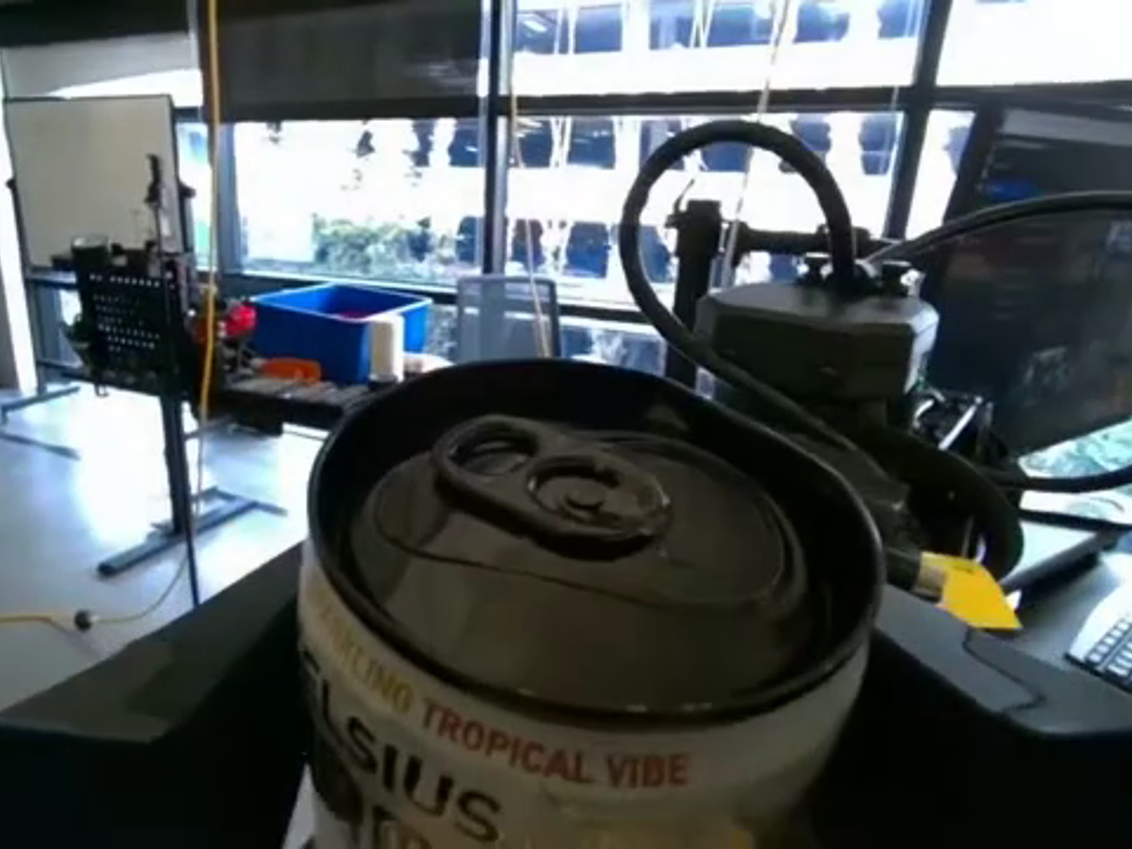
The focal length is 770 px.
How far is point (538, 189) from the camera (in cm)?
328.0
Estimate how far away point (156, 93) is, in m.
3.66
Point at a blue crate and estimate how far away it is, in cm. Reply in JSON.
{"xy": [310, 319], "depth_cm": 247.6}
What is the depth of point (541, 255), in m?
3.36
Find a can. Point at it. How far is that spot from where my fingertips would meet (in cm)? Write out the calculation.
Where the fingertips would meet: pixel (525, 566), depth ≈ 11.0 cm
Can: pixel (593, 569), depth ≈ 7.2 cm
Ahead = object depth − fingertip depth = 7.2 − 11.0 = -3.8 cm
Right of the fingertips ≈ 0.3 cm
Down from the fingertips ≈ -0.6 cm
Total distance = √(ahead² + right² + down²) = √((-3.8)² + 0.3² + (-0.6)²) = 3.9 cm
